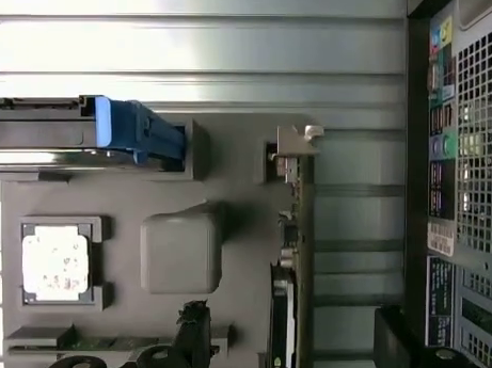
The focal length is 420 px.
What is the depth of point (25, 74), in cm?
29.6
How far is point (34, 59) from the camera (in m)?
0.29
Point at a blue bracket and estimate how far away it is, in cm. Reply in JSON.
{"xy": [128, 126], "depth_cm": 14.5}
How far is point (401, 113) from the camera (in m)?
0.30
